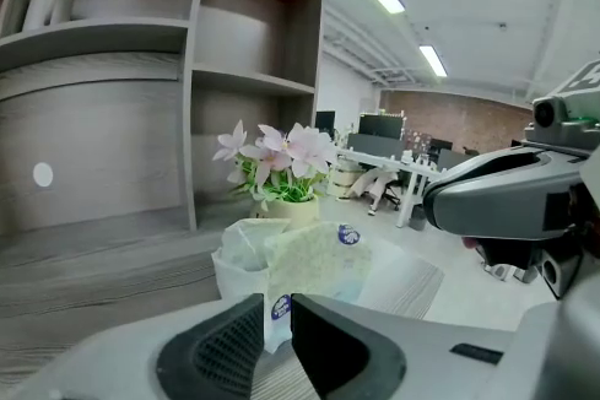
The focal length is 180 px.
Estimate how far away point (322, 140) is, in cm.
23.0
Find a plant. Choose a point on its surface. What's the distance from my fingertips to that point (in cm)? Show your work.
Where the fingertips would meet: pixel (287, 290), depth ≈ 11.0 cm
Plant: pixel (281, 167), depth ≈ 22.0 cm
Forward = object depth − fingertip depth = 22.0 − 11.0 = 11.0 cm
Right of the fingertips ≈ 0.0 cm
Down from the fingertips ≈ -9.9 cm
Distance = √(forward² + right² + down²) = √(11.0² + 0.0² + (-9.9)²) = 14.8 cm
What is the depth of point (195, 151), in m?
0.385
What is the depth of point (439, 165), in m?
1.518
